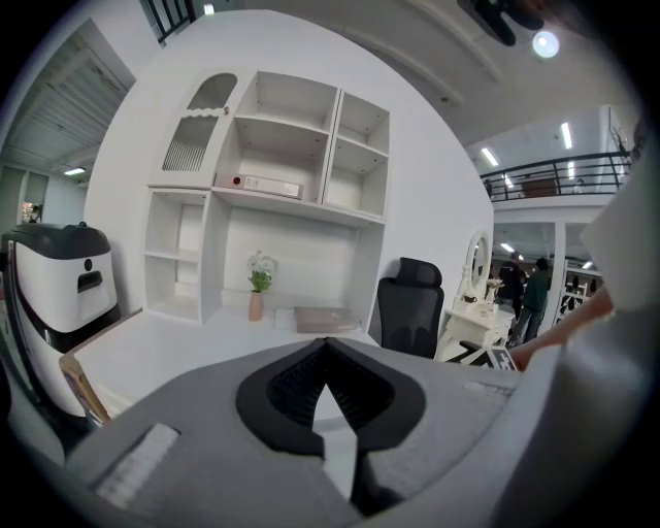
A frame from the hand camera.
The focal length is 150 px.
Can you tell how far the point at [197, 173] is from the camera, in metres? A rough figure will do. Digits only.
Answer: 0.41
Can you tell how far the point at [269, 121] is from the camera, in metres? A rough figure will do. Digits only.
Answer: 0.47
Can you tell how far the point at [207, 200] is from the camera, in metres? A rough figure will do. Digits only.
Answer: 0.45
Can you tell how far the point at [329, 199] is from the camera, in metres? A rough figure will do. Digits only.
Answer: 0.81
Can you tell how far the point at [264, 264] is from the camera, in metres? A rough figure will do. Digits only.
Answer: 0.59
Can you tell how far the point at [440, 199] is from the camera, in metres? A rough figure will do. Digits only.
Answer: 1.04
